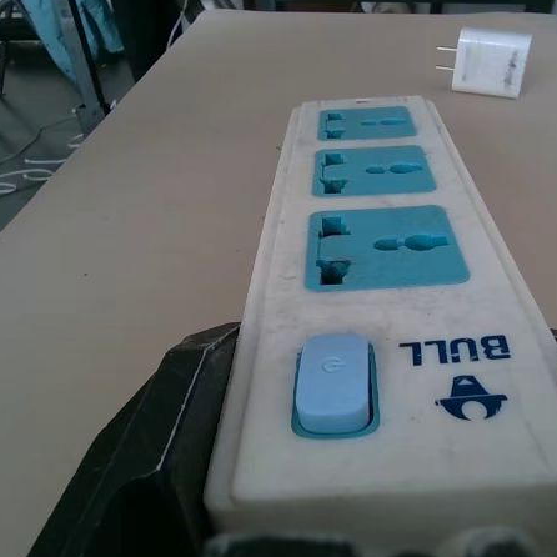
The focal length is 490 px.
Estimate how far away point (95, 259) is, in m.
0.175
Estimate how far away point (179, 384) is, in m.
0.070
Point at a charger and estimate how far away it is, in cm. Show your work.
Pixel: (490, 63)
Endpoints: (478, 92), (486, 31)
Span in the image = sqrt((486 - 478)**2 + (92 - 31)**2) = 62 px
Real span ~ 3.7 cm
Distance = focal length * real span / span in the image = 490 * 3.7 / 62 = 29.2 cm
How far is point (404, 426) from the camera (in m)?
0.070
